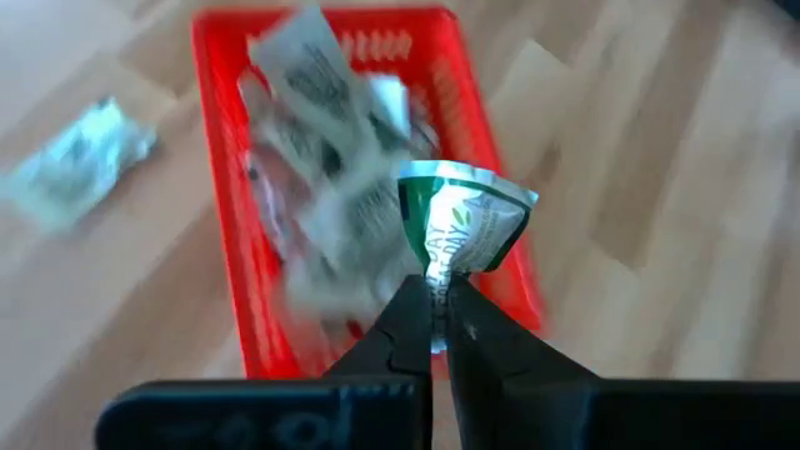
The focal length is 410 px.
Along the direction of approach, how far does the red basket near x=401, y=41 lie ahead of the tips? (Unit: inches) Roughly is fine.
Around 5 in.
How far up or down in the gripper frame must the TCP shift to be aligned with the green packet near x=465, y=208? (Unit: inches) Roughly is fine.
Up by 1 in.
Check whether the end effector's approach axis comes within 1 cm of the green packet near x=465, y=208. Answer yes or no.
No.
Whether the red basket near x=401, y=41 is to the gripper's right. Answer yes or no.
No.
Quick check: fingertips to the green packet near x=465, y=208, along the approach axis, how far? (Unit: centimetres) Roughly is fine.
Around 1 cm.
